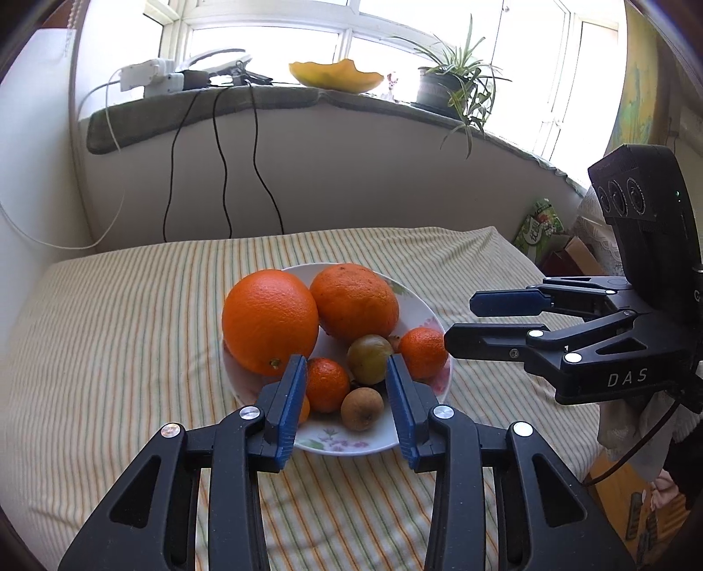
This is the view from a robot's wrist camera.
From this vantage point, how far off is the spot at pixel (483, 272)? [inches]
15 in
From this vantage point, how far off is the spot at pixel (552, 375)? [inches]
3 in
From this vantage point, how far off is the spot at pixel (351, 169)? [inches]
19 in
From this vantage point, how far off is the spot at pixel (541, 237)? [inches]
27 in
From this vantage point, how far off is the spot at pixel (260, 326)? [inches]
6 in
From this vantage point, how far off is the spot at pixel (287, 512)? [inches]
5 in
